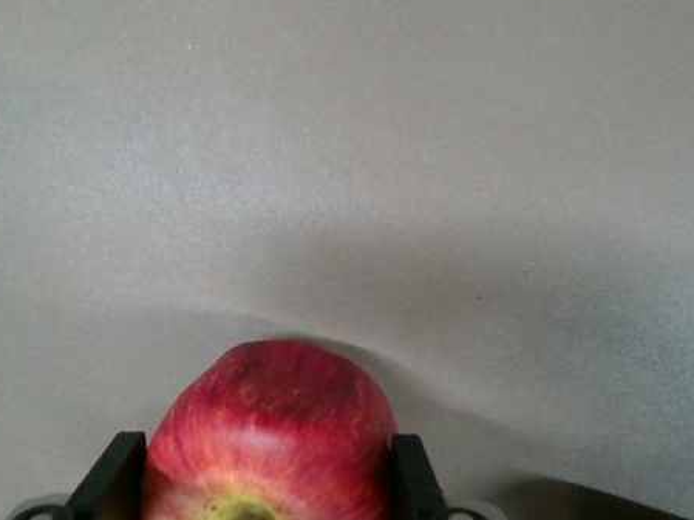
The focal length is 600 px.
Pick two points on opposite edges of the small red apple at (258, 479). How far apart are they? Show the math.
Real size ≈ 5.9 cm
Opposite edges: (146, 476), (388, 484)
Size in pixels = √((388 - 146)² + (484 - 476)²) = 242 px
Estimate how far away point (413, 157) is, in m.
0.19
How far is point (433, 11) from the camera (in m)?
0.19
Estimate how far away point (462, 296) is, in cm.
19.2
